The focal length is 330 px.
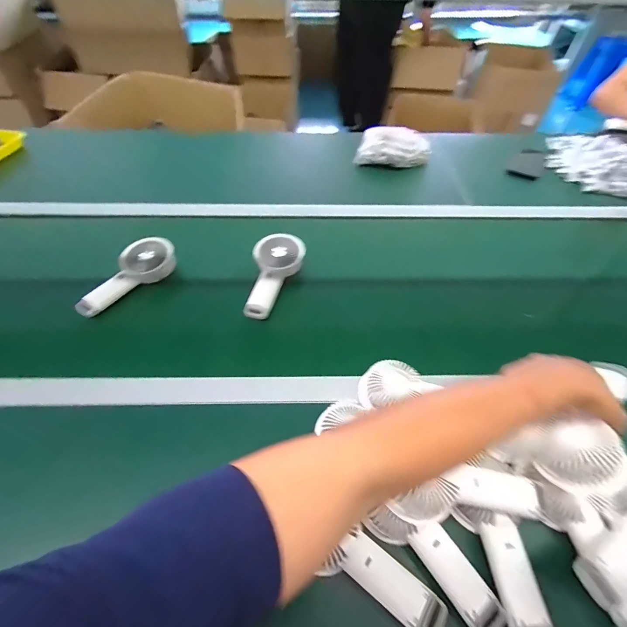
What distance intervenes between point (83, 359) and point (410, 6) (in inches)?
95.74

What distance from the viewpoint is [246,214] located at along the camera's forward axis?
0.703m

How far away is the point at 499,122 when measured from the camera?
1.934 metres

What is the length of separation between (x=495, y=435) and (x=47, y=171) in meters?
1.319

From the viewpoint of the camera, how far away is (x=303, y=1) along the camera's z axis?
1.851 metres

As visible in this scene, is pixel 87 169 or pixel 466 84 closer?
pixel 87 169

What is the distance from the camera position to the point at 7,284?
942 mm

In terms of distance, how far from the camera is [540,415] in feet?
0.959

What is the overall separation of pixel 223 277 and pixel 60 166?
30.20 inches

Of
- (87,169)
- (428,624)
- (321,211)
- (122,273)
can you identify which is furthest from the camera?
(87,169)

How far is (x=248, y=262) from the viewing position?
2.386 feet

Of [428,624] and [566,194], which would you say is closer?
[428,624]

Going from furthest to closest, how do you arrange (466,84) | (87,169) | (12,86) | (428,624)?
(466,84) > (12,86) > (87,169) > (428,624)

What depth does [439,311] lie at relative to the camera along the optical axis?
0.679 m

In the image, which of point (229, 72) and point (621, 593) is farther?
point (229, 72)

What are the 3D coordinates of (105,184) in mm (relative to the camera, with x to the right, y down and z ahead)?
(-754, -470, 1202)

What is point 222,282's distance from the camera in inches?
28.34

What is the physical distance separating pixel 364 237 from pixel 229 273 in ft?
0.978

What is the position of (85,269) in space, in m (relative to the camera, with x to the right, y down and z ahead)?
(-0.734, -0.143, 1.067)

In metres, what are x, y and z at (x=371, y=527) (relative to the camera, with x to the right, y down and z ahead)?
(0.067, 0.247, 0.382)

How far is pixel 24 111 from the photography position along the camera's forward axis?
197.5cm

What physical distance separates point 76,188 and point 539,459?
1.418 metres

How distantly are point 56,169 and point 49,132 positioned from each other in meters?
0.113
